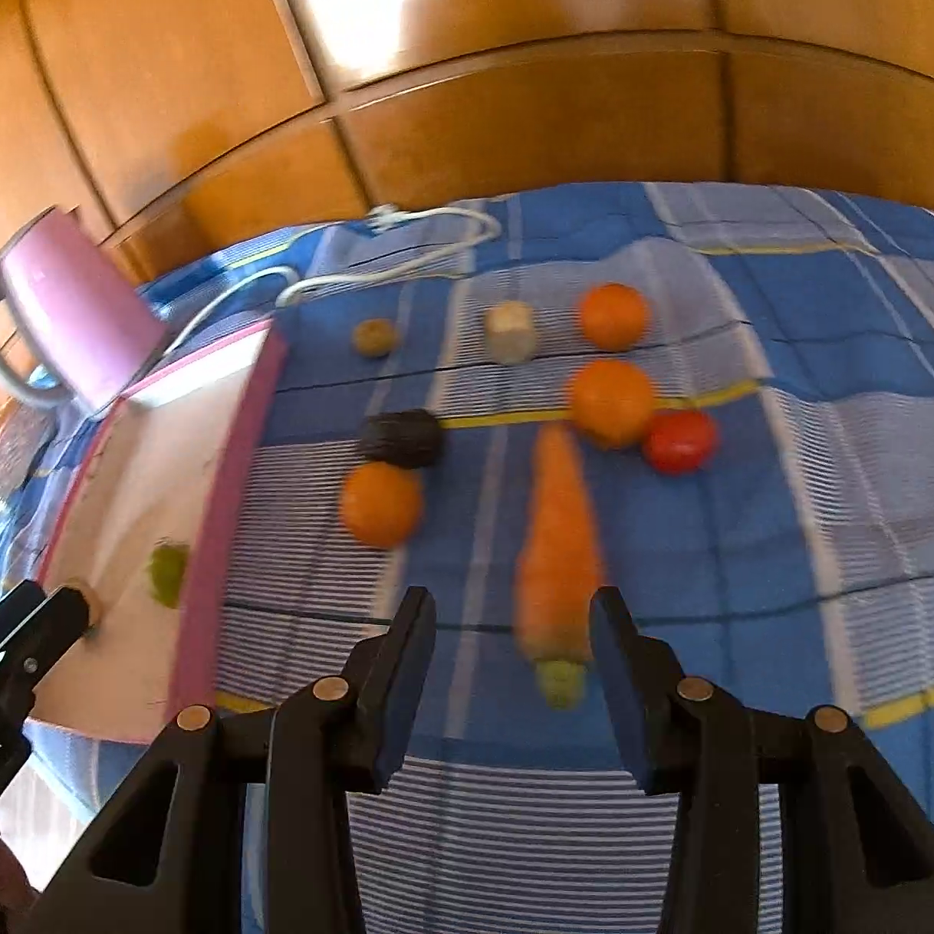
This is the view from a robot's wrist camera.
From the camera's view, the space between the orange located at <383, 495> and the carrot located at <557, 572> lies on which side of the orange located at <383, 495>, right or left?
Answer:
Right
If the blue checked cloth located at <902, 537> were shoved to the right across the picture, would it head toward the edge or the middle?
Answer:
The edge
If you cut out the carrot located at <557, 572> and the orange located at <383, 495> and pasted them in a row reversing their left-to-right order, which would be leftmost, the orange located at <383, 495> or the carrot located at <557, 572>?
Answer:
The carrot
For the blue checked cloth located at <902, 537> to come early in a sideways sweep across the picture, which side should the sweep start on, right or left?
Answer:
Right
